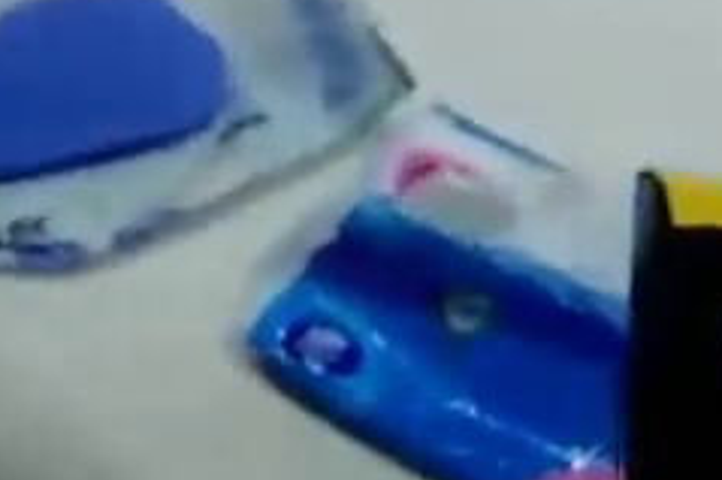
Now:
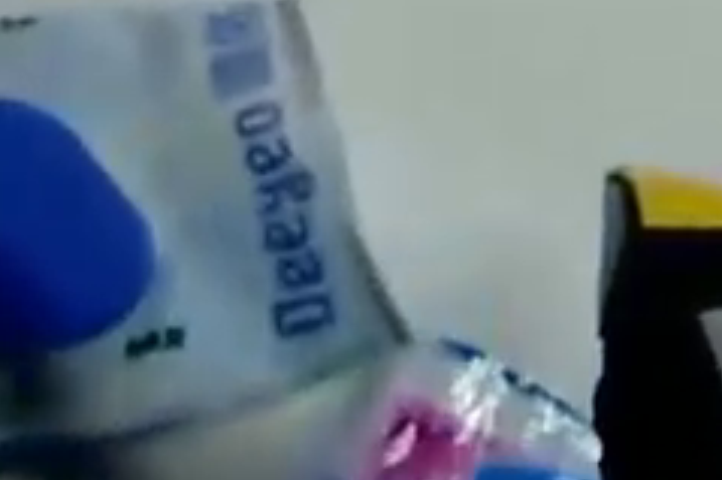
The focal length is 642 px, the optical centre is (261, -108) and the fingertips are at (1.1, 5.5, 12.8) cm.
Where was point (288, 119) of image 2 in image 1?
out of view
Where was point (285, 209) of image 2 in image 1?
[325, 29]
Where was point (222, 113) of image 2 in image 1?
out of view
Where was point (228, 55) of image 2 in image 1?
out of view
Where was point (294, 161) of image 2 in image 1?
out of view
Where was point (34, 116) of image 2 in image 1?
out of view
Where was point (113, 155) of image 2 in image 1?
[196, 11]
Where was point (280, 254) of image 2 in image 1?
[323, 58]
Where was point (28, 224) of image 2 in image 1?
[134, 63]
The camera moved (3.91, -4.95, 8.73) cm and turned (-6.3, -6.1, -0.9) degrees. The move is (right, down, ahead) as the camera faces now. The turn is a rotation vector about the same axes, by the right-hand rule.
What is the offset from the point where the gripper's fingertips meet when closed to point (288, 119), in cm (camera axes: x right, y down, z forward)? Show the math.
Match in image 1: out of view, so can't triangulate
Estimated depth: about 15.0 cm
Right of the camera: about 0.7 cm
Down from the camera: about 5.6 cm
Offset = (right, down, depth) - fingertips = (0.7, 5.6, 15.0) - (1.1, 5.5, 12.8) = (-0.4, 0.1, 2.2) cm
Between the fingers? no
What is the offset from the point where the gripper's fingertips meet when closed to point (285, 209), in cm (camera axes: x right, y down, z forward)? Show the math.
Match in image 1: (325, 29)
Lens distortion: too large to triangulate
Estimated depth: about 13.5 cm
Right of the camera: about 0.6 cm
Down from the camera: about 7.3 cm
Offset = (right, down, depth) - fingertips = (0.6, 7.3, 13.5) - (1.1, 5.5, 12.8) = (-0.5, 1.8, 0.7) cm
Between the fingers? no
